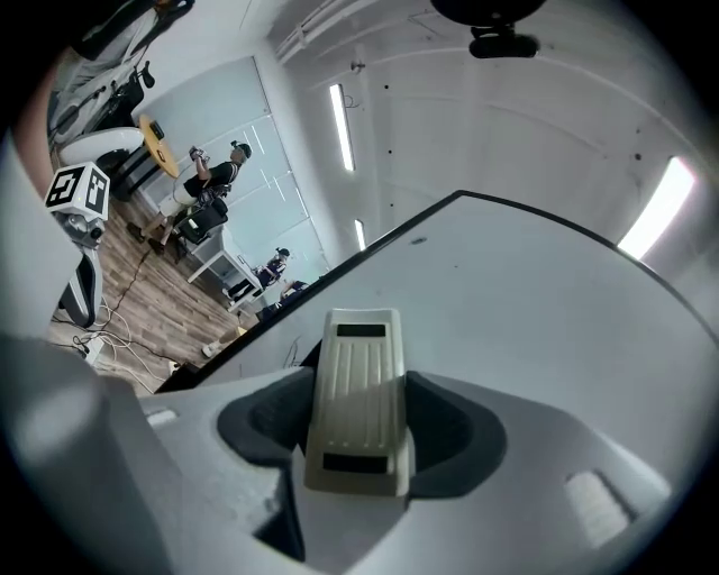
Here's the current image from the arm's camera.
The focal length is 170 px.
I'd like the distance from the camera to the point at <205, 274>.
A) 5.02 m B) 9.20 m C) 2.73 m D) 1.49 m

C)

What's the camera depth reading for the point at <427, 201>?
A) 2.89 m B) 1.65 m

A)

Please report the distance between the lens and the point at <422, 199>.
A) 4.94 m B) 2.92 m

B)

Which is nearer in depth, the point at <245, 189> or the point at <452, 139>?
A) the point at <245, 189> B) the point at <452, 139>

B)

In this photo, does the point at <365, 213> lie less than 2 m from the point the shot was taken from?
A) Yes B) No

B)

